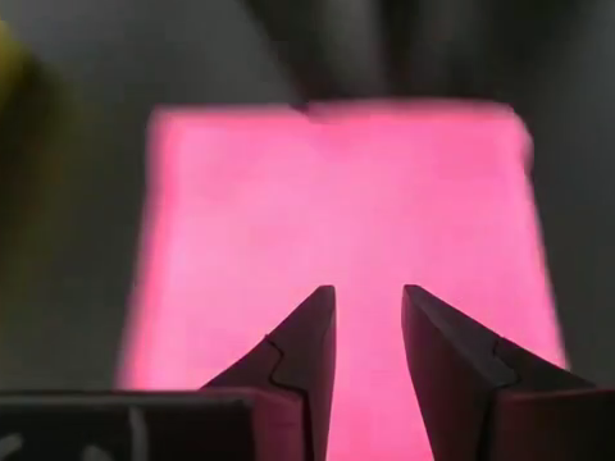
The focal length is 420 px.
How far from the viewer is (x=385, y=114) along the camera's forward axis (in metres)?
0.206

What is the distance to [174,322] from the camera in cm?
17.6

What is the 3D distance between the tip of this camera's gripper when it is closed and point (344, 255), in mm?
64

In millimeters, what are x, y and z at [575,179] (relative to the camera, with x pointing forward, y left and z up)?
(182, -123, 23)

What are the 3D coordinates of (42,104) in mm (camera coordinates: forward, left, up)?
(239, 147, 70)

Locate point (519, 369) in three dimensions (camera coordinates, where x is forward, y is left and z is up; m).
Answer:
(0.061, -0.033, -0.021)

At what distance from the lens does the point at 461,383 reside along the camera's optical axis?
0.222 ft

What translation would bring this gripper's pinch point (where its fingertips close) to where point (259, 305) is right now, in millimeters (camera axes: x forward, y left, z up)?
(62, 36, -10)

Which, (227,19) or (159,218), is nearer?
(159,218)

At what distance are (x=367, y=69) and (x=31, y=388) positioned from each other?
0.708ft

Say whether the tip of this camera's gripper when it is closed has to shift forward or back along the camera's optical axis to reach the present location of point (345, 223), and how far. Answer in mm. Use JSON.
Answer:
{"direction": "forward", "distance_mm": 68}

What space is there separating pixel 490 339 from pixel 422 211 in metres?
0.108

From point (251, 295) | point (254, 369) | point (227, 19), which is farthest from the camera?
point (227, 19)

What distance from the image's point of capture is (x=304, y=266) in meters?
0.173

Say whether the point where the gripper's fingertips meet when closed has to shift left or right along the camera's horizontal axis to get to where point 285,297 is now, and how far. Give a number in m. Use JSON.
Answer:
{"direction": "left", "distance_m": 0.026}

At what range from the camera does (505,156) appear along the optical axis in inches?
7.32

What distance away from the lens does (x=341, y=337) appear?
6.30 inches

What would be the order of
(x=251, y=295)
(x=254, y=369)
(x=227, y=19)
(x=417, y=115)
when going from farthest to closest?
(x=227, y=19) → (x=417, y=115) → (x=251, y=295) → (x=254, y=369)

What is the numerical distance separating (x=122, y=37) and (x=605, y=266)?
28.1cm

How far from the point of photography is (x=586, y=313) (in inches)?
6.33

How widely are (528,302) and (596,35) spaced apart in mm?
156

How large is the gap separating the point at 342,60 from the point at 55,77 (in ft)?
0.540

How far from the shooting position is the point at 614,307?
0.525 feet

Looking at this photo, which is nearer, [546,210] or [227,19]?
[546,210]

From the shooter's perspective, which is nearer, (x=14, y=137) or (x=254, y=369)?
(x=254, y=369)

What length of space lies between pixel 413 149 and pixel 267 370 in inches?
5.88

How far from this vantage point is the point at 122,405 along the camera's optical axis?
0.036 m
